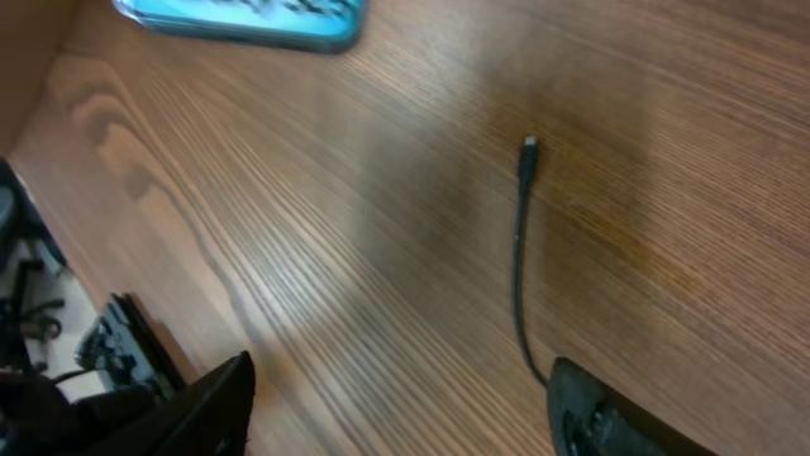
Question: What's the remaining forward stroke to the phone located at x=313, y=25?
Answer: 5.4 cm

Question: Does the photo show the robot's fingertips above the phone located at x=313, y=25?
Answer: no

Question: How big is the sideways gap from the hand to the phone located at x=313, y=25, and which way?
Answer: left by 2.4 cm

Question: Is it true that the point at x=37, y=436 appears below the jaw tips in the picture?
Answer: yes

